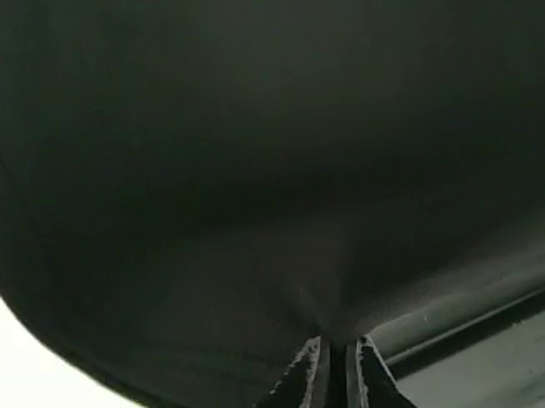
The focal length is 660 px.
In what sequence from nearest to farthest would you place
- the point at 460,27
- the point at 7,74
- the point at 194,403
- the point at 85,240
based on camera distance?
the point at 7,74
the point at 85,240
the point at 194,403
the point at 460,27

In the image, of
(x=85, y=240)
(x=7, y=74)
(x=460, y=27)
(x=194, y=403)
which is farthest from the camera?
(x=460, y=27)

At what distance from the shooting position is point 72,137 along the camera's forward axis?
24.5cm

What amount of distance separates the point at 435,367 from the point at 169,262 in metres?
0.161

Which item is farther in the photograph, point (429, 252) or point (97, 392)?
point (429, 252)

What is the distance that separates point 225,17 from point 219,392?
0.153m

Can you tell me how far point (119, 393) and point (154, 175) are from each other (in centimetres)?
8.9

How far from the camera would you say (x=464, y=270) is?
33.7 centimetres

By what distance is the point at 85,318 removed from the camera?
0.844ft

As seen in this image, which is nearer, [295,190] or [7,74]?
[7,74]

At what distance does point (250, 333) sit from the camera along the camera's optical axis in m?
0.285

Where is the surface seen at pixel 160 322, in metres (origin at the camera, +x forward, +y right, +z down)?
(0.270, -0.045, 0.049)

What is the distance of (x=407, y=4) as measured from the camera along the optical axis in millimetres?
295

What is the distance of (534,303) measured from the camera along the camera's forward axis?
1.228 ft

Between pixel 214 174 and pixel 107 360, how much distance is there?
3.36 inches

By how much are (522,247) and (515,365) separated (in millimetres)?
75

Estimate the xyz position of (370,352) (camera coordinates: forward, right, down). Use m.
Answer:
(0.130, 0.020, 0.030)

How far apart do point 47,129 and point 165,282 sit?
7.4cm

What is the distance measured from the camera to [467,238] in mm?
331

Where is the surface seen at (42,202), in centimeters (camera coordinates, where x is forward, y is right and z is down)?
(24.5, -8.2, 0.0)

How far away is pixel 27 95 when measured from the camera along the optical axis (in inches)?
9.26

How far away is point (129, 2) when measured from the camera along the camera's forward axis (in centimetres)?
24.3

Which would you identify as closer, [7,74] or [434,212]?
[7,74]
